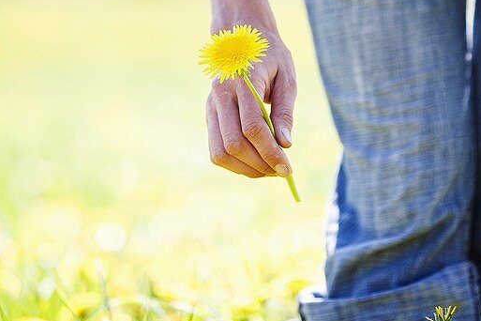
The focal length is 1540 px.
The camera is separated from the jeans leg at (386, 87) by 1.73 meters.
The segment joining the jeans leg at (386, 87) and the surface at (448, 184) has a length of 0.13 meters.
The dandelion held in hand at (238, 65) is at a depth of 1.40 meters.
